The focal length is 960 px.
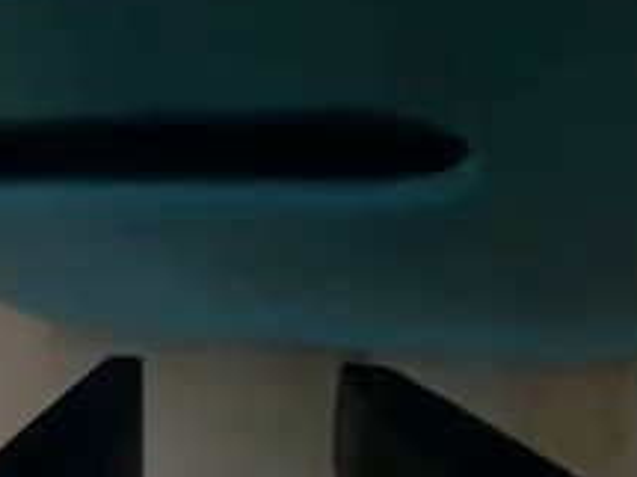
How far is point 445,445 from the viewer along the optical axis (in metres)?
0.085

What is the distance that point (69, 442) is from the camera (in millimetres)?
79

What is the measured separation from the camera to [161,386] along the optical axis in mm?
161

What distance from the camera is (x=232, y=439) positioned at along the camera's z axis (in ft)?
0.507

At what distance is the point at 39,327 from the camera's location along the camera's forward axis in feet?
0.557

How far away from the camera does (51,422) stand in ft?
0.276

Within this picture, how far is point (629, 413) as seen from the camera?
144mm
